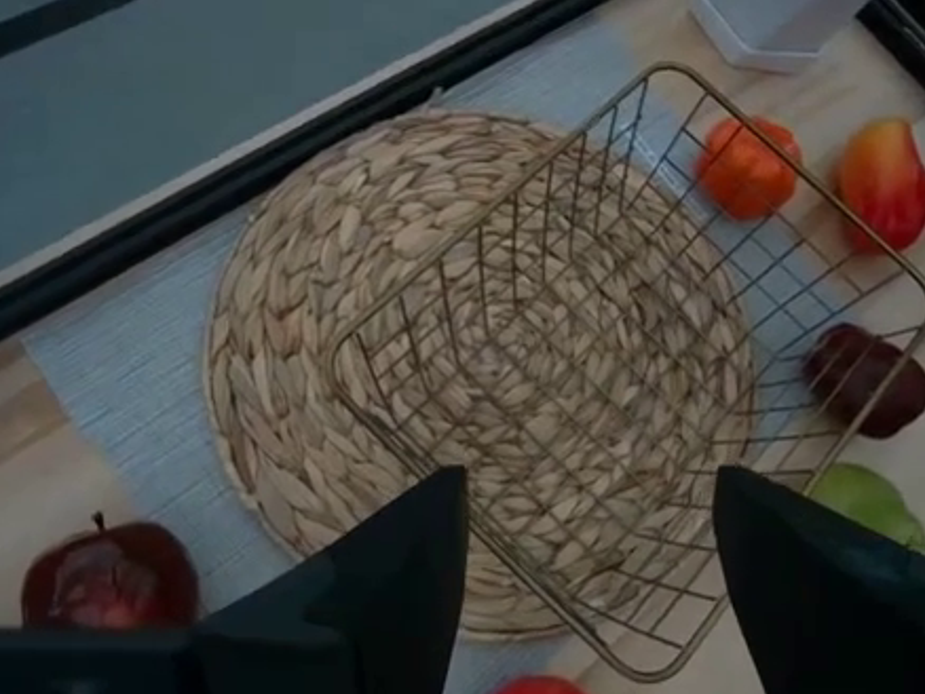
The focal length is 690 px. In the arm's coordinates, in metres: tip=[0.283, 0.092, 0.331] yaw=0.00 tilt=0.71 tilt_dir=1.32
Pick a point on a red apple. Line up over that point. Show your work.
Red apple: at (112, 579)
Spot straight below the gripper: (441, 590)
Offset right in the image ≈ -0.164 m
Offset up in the image ≈ 0.000 m
Image right, in the arm's axes = (cos(yaw), sin(yaw)) = (cos(0.00), sin(0.00)) = (1.000, 0.000)
Image up, in the arm's axes = (-sin(yaw), cos(yaw)) = (0.000, 1.000)
Move = offset right · image right + offset up · image up = -0.164 · (1.000, 0.000) + 0.000 · (0.000, 1.000) = (-0.164, 0.000) m
Target = tip + move = (0.283, 0.092) + (-0.164, 0.000) = (0.119, 0.092) m
Length of the move = √((-0.164)² + 0.000²) = 0.164 m
Lined up already (within 0.02 m)? 0.164 ≥ 0.02, so no
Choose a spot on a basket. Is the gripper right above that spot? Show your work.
Basket: at (571, 361)
Spot straight below the gripper: (441, 590)
Offset right in the image ≈ 0.081 m
Offset up in the image ≈ 0.151 m
Image right, in the arm's axes = (cos(yaw), sin(yaw)) = (cos(0.00), sin(0.00)) = (1.000, 0.000)
Image up, in the arm's axes = (-sin(yaw), cos(yaw)) = (0.000, 1.000)
Move = offset right · image right + offset up · image up = 0.081 · (1.000, 0.000) + 0.151 · (0.000, 1.000) = (0.081, 0.151) m
Target = tip + move = (0.283, 0.092) + (0.081, 0.151) = (0.364, 0.243) m
Length of the move = √(0.081² + 0.151²) = 0.171 m
Lined up (within 0.02 m)? 0.171 ≥ 0.02, so no
